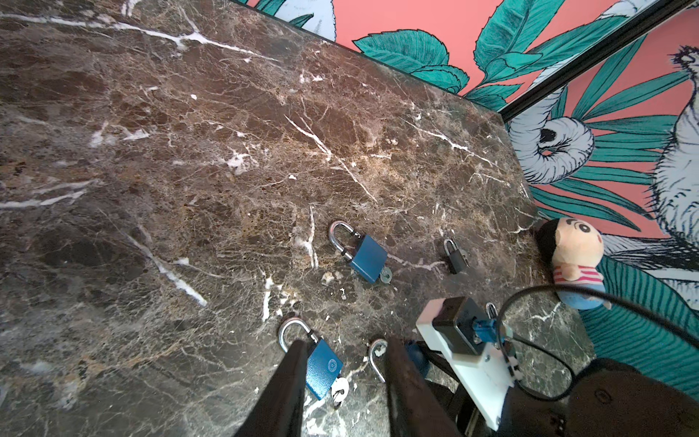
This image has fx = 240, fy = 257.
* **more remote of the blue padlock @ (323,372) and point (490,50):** Point (490,50)
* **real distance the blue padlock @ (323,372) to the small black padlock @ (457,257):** 26.8 cm
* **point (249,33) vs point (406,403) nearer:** Point (406,403)
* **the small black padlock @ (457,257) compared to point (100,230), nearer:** Point (100,230)
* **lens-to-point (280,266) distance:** 26.3 cm
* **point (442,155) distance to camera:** 48.7 cm
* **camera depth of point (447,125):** 53.4 cm
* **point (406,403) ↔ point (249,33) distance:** 42.6 cm
